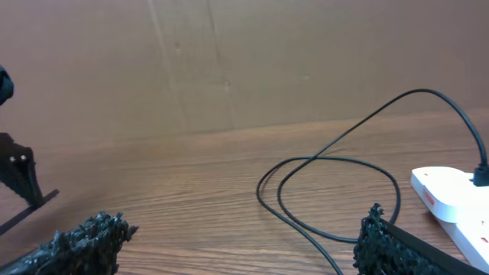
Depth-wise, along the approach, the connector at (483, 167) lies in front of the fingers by 14.2 centimeters.
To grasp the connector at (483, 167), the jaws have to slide right.
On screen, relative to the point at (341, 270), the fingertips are higher.
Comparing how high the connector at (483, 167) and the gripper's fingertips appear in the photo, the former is higher.
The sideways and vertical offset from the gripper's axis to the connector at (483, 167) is 24.1 centimeters to the right and 6.0 centimeters down.
